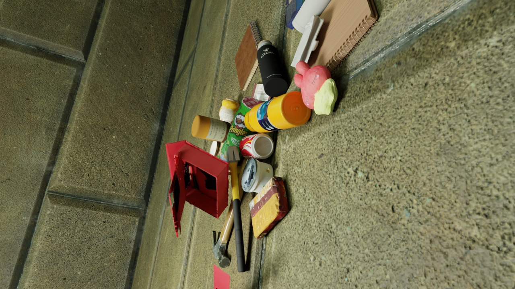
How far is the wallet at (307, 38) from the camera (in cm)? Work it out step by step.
Edge pixels: (315, 15), (295, 67)
Real span across the line of sight ≈ 12.1 cm
Span in pixels = √((315 - 295)² + (67 - 15)²) = 56 px
Focal length ≈ 370 px
Depth = focal length · real span / span in pixels = 370 · 12.1 / 56 = 79.9 cm
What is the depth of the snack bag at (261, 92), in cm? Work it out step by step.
Edge pixels: (251, 97), (270, 97)
Real span across the line of sight ≈ 5.3 cm
Span in pixels = 270 - 251 = 19 px
Depth = focal length · real span / span in pixels = 370 · 5.3 / 19 = 103.2 cm
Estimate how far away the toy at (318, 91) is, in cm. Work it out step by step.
Edge pixels: (302, 60), (326, 114)
Real span across the line of sight ≈ 11.7 cm
Span in pixels = √((326 - 302)² + (114 - 60)²) = 59 px
Depth = focal length · real span / span in pixels = 370 · 11.7 / 59 = 73.4 cm
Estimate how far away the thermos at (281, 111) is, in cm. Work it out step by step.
Edge pixels: (246, 127), (304, 105)
Real span across the line of sight ≈ 15.0 cm
Span in pixels = √((304 - 246)² + (127 - 105)²) = 62 px
Depth = focal length · real span / span in pixels = 370 · 15.0 / 62 = 89.5 cm
